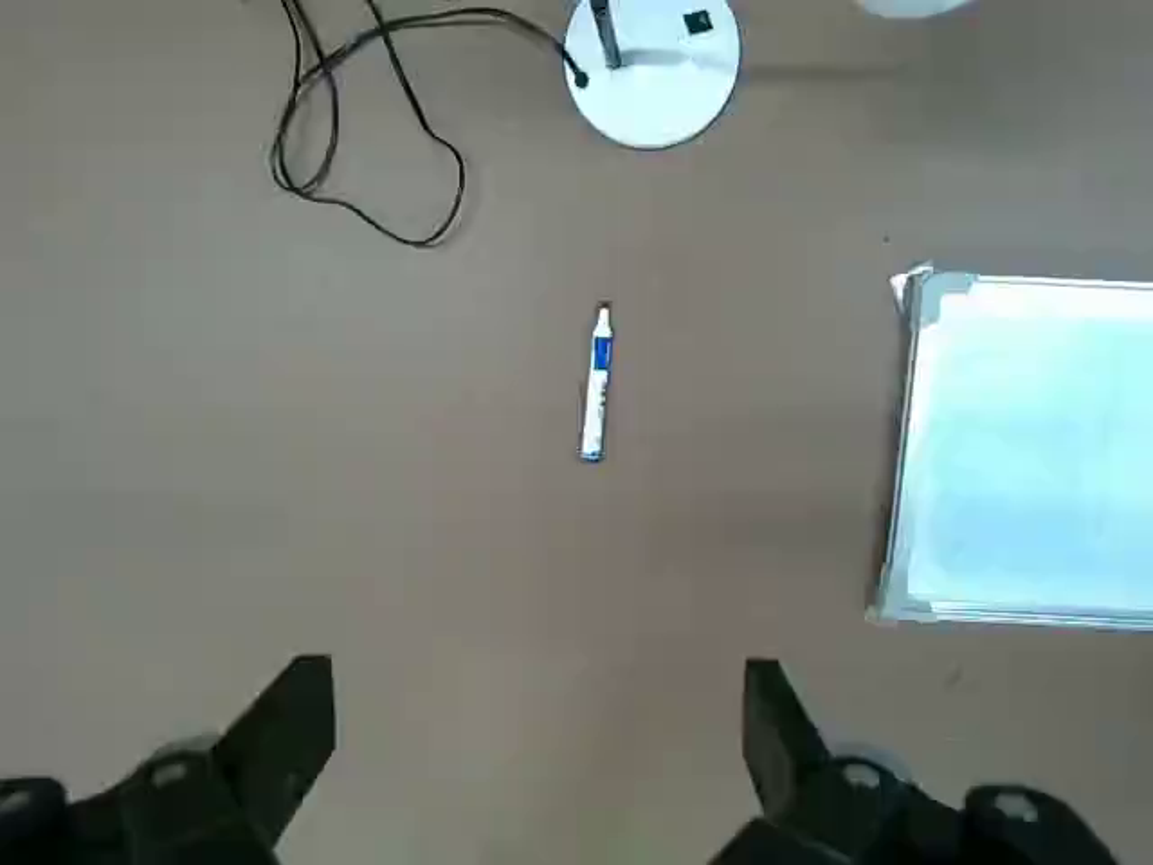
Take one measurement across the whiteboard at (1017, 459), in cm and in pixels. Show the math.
True span ~ 29.1 cm
Edges: (1011, 622), (1025, 278)
Apparent span = sqrt((1025 - 1011)**2 + (622 - 278)**2) = 344 px
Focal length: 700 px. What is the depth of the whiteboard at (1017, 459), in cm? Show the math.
Distance from the camera = focal length * true span / apparent span = 700 * 29.1 / 344 = 59.2 cm
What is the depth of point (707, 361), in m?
0.597
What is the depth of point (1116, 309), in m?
0.564
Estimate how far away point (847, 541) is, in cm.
61.2
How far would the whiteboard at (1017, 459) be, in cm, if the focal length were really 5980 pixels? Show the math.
Distance from the camera = focal length * true span / apparent span = 5980 * 29.1 / 344 = 505.9 cm
